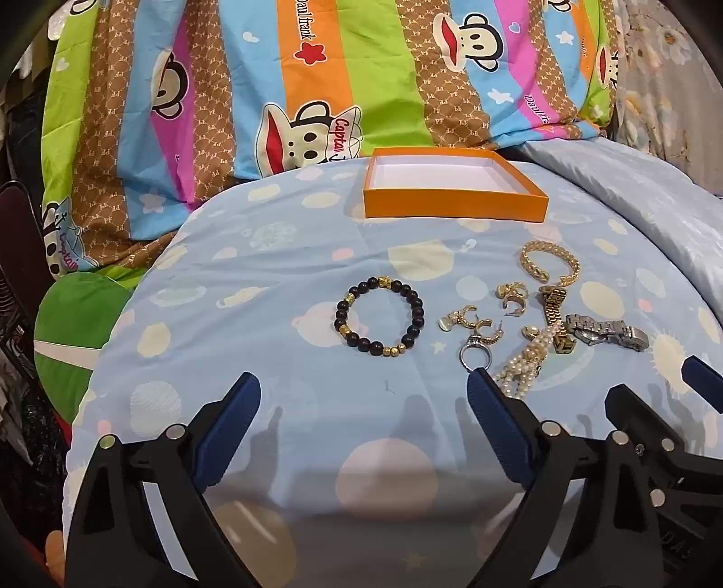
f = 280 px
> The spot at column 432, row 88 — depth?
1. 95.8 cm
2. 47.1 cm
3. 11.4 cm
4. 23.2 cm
2
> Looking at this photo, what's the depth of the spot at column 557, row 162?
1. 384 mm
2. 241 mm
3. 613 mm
1
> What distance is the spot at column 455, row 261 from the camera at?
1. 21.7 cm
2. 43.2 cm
1
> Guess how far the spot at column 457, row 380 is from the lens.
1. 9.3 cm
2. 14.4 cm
2
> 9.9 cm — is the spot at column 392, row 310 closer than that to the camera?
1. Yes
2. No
2
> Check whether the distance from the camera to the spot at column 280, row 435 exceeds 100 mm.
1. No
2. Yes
2
